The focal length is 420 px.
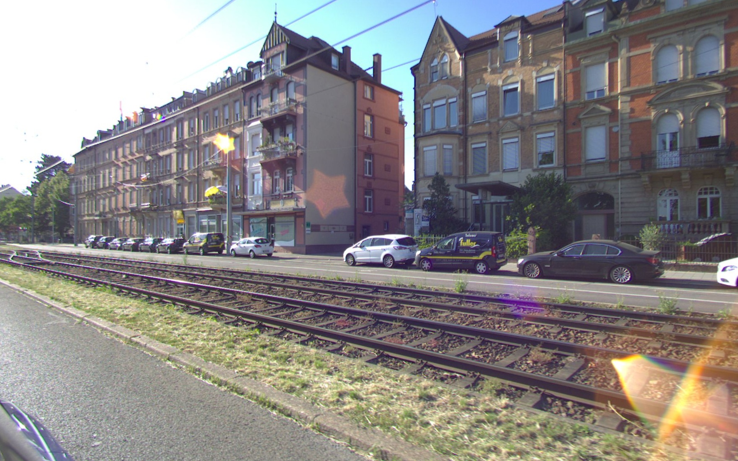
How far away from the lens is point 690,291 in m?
12.8

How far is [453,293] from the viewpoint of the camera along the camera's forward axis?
1090 centimetres

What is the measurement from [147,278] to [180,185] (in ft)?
115

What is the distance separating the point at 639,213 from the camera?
23.1m

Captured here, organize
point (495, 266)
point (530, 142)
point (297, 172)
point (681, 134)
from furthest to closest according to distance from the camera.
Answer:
point (297, 172)
point (530, 142)
point (681, 134)
point (495, 266)

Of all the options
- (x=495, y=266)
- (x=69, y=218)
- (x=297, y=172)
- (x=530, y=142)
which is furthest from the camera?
(x=69, y=218)

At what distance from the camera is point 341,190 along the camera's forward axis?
3618 cm

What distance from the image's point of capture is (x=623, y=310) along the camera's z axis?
834 cm

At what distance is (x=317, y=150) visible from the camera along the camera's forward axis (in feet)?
112

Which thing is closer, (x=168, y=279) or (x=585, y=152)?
(x=168, y=279)

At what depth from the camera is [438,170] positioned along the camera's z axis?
30335 mm

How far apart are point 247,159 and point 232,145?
321cm

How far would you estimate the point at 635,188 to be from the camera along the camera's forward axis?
76.2 ft

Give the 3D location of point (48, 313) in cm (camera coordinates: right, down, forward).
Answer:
(-611, 155, 798)

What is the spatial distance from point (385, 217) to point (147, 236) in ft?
111

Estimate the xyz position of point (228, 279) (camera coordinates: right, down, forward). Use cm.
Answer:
(-510, 172, 1521)

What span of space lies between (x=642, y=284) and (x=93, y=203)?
78.1m

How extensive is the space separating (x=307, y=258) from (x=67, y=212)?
71373mm

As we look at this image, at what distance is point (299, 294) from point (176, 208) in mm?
42558

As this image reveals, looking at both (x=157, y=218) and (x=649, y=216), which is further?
(x=157, y=218)

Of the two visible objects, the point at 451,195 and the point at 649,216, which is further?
the point at 451,195

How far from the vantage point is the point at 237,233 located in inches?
1575

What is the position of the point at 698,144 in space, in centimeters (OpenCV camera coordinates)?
(1739, -442, 2199)
